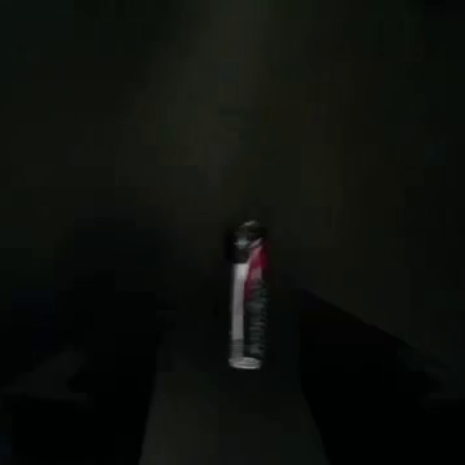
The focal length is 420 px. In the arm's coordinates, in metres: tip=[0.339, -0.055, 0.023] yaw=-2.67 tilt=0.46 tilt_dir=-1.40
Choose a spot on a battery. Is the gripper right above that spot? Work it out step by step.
Battery: pixel (249, 297)
Going straight down, the gripper lands at: (200, 303)
Offset right in the image ≈ 0.016 m
Offset up in the image ≈ 0.002 m
Image right, in the arm's axes = (cos(yaw), sin(yaw)) = (cos(-2.67), sin(-2.67)) = (-0.891, -0.454)
Image up, in the arm's axes = (-sin(yaw), cos(yaw)) = (0.454, -0.891)
Move = offset right × image right + offset up × image up = 0.016 × (-0.891, -0.454) + 0.002 × (0.454, -0.891) = (-0.013, -0.009) m
New position = tip + move = (0.339, -0.055) + (-0.013, -0.009) = (0.326, -0.064) m
Distance to move = √((-0.013)² + (-0.009)²) = 0.016 m
Lined up (within 0.02 m)? 0.016 < 0.02, so yes
